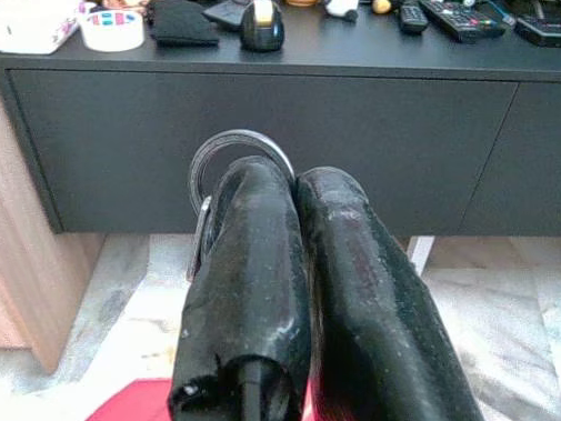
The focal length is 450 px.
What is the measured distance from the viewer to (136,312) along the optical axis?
3.088 feet

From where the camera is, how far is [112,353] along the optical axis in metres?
0.87

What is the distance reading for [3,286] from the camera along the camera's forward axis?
26.01 inches

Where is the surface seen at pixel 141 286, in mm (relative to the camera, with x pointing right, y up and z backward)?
(-315, -170, -998)

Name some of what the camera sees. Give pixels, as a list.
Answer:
- metal key ring [239,158]

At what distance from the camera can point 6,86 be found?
0.62 meters

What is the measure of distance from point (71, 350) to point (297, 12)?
780 mm

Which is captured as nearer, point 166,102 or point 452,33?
point 166,102

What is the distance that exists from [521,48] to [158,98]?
59.3 cm

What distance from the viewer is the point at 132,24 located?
63.7cm

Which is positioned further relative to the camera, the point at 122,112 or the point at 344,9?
the point at 344,9

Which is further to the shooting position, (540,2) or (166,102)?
(540,2)

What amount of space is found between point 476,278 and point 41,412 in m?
0.95

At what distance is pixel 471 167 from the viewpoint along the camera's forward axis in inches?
30.12

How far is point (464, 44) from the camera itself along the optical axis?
2.414 feet

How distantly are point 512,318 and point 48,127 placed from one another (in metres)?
0.98

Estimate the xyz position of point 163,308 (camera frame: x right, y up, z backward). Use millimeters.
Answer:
(-253, -210, -955)

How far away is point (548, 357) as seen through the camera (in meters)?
0.92
